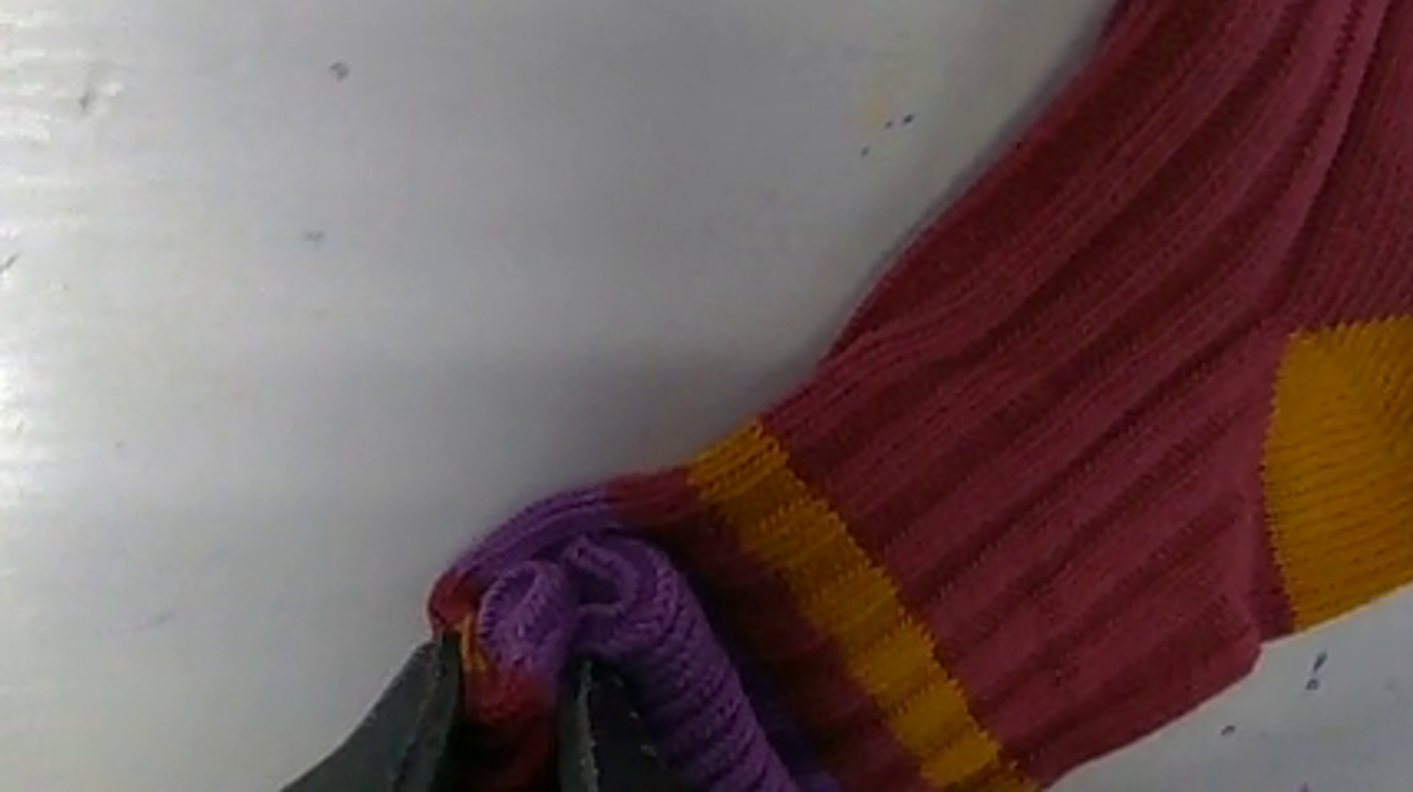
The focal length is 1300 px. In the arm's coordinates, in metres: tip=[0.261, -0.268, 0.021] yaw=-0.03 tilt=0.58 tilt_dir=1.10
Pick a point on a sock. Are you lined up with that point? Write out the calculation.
Sock: pixel (1233, 351)
Going straight down, the gripper lands at: (521, 679)
Offset right in the picture ≈ 0.089 m
Offset up in the picture ≈ 0.035 m
Picture right, in the arm's axes = (cos(yaw), sin(yaw)) = (cos(-0.03), sin(-0.03)) = (1.000, -0.030)
Picture up, in the arm's axes = (-sin(yaw), cos(yaw)) = (0.030, 1.000)
Move = offset right * picture right + offset up * picture up = 0.089 * (1.000, -0.030) + 0.035 * (0.030, 1.000) = (0.090, 0.032) m
New position = tip + move = (0.261, -0.268) + (0.090, 0.032) = (0.351, -0.236) m
Distance to move = sqrt(0.090^2 + 0.032^2) = 0.096 m
Lined up (within 0.02 m)? 0.096 >= 0.02, so no
